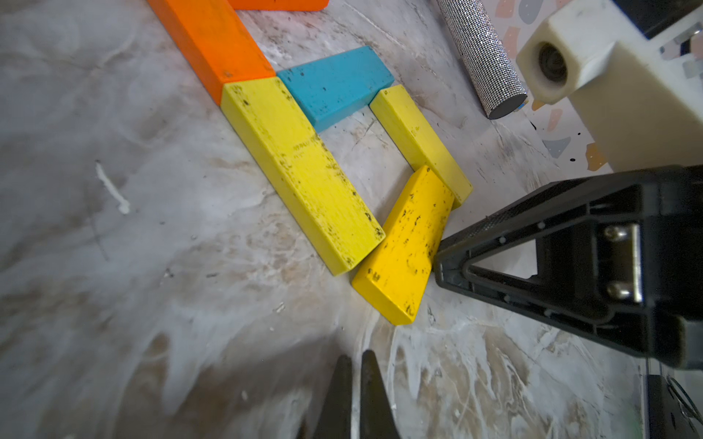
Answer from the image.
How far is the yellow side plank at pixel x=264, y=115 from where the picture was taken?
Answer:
around 10.6 centimeters
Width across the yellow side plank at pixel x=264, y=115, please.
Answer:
around 3.0 centimeters
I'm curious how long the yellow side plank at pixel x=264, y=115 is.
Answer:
around 8.8 centimeters
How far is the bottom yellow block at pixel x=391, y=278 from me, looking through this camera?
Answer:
around 11.0 centimeters
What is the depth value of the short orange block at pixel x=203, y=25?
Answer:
around 10.6 centimeters
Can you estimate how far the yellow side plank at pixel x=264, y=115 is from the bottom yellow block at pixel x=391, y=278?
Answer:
around 8.6 centimeters
